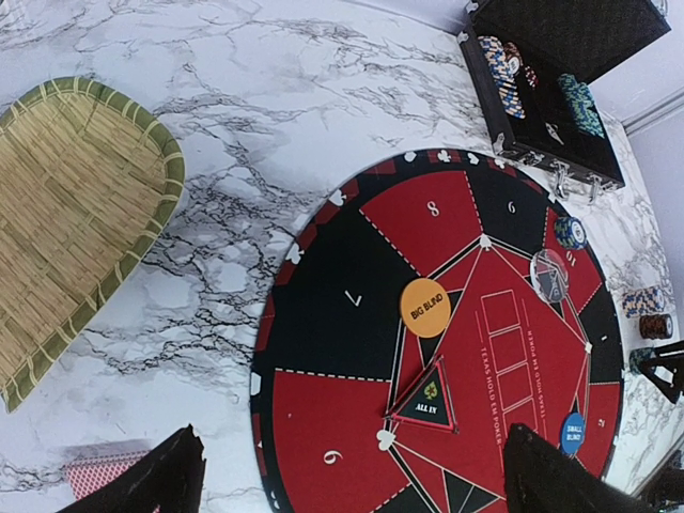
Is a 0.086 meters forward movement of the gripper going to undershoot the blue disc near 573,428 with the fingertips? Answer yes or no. yes
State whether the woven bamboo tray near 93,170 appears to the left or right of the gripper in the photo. left
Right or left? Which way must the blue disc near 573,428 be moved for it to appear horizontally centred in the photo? left
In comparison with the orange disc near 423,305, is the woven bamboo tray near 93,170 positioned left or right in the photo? left
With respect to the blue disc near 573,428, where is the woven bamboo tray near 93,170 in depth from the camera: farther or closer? closer
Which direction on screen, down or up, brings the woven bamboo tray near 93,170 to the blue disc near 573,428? down
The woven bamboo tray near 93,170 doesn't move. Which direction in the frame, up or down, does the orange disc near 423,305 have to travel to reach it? up
